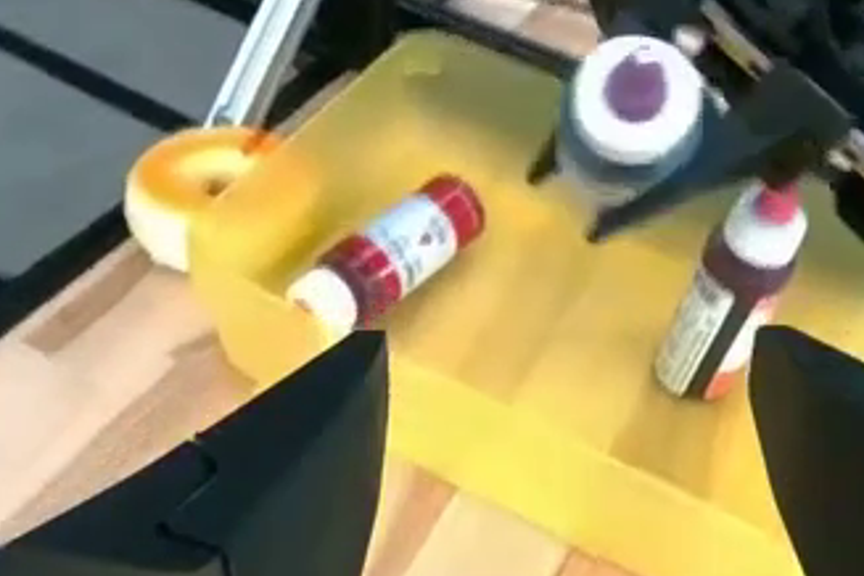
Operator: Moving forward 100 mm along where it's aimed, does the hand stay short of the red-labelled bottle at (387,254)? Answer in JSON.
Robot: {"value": true}
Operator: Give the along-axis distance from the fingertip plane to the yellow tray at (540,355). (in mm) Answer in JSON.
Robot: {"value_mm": 236}
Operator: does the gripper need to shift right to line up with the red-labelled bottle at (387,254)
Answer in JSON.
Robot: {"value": false}
